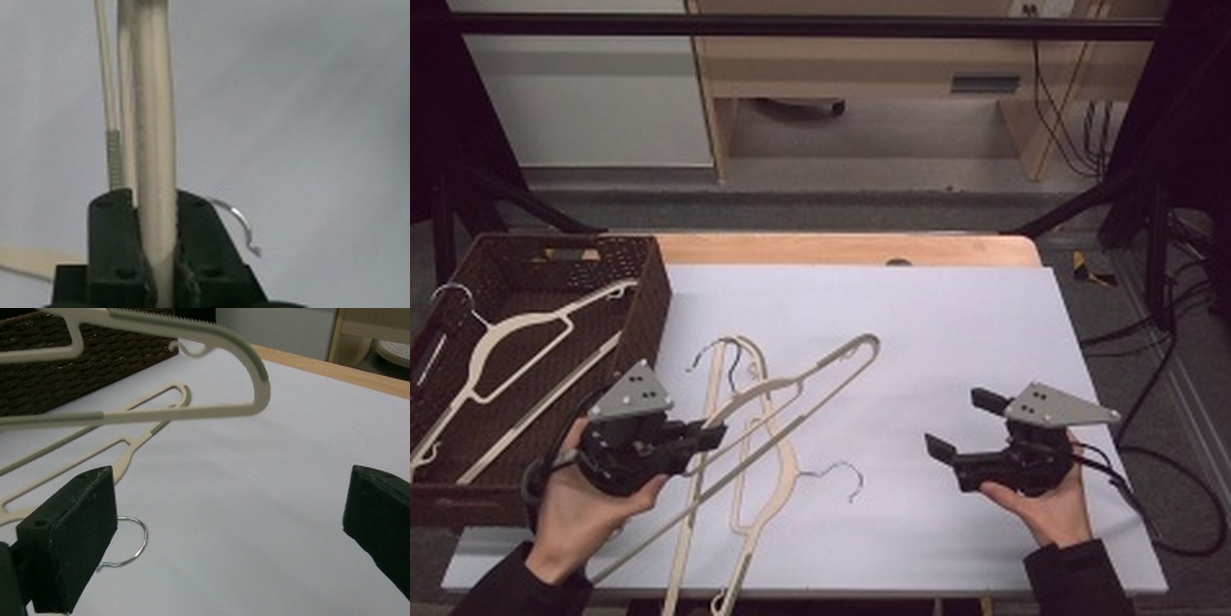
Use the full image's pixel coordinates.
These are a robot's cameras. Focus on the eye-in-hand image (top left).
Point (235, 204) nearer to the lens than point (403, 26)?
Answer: Yes
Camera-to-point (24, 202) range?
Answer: 11.7 in
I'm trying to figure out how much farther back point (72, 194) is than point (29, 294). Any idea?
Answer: 1.8 in
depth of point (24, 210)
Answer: 11.6 in
